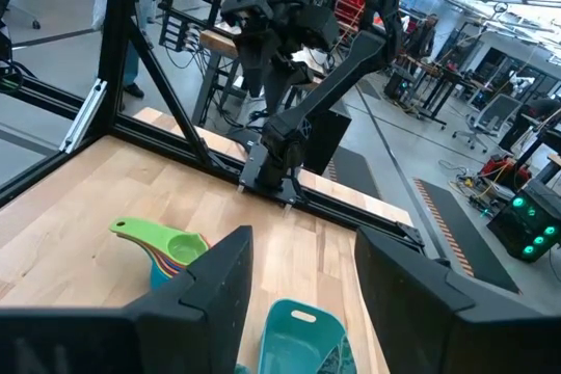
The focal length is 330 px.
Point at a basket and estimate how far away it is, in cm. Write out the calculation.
Pixel: (299, 338)
Endpoints: (262, 336), (346, 336)
Size in the image = 346 - 262 = 84 px
Physical size ≈ 10.8 cm
Depth = focal length × physical size / size in the image = 330 × 10.8 / 84 = 42.4 cm
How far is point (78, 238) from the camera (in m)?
0.44
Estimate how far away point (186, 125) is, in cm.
63.1
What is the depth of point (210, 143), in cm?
76.7
